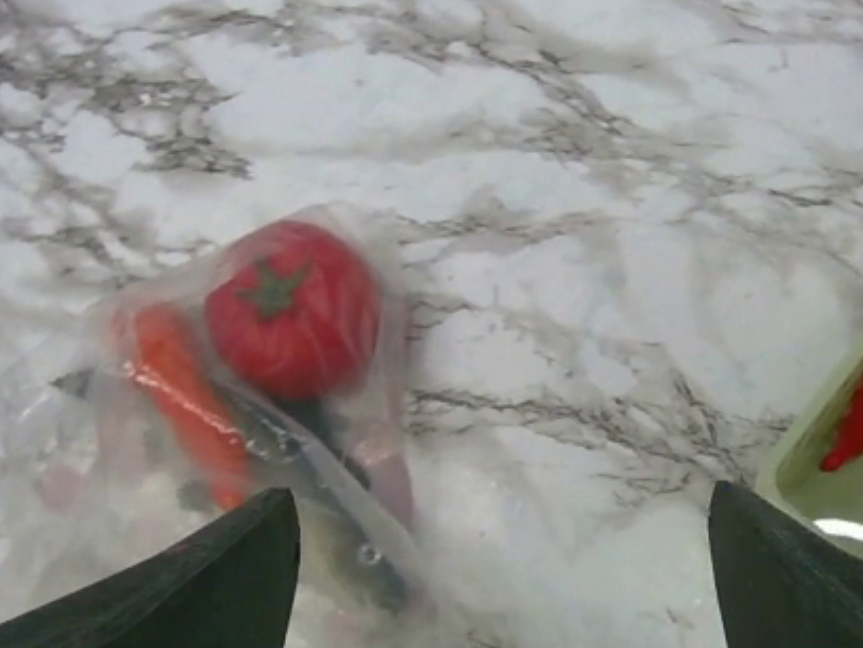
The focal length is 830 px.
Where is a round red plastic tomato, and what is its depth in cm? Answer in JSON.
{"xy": [292, 325], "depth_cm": 35.8}
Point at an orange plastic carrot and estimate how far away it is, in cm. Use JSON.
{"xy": [166, 369], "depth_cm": 37.4}
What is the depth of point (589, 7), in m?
0.464
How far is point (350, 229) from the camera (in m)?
0.443
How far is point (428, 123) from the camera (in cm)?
45.5
